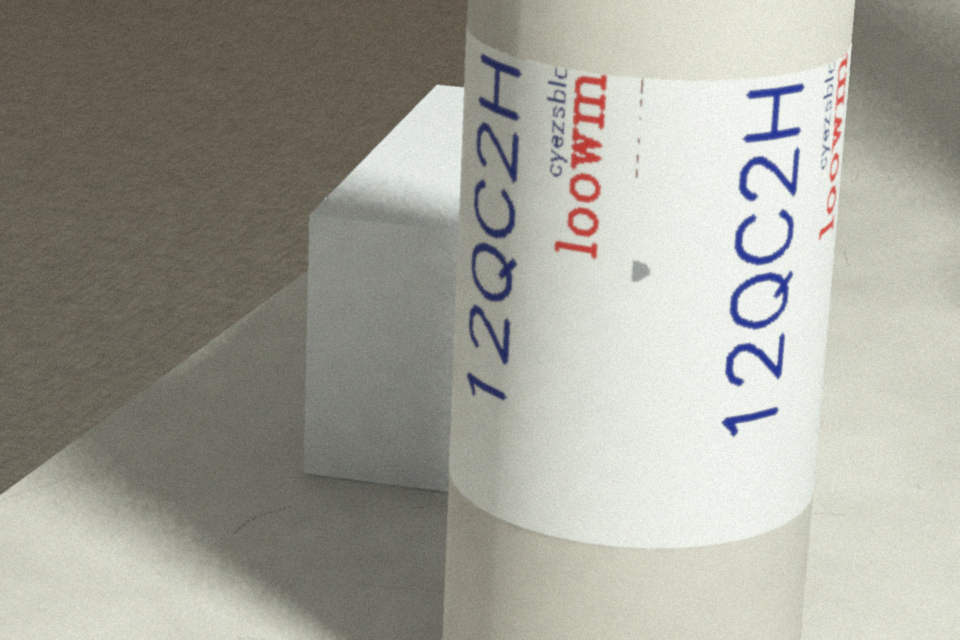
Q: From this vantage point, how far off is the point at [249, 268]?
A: roughly 2714mm
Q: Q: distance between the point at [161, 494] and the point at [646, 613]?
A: roughly 141mm
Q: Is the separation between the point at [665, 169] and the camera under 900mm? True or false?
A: true
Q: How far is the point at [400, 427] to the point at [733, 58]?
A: roughly 162mm
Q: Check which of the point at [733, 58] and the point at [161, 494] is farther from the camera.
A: the point at [161, 494]
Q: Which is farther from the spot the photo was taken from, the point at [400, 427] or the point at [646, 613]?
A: the point at [400, 427]
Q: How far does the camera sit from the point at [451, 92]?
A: roughly 646mm
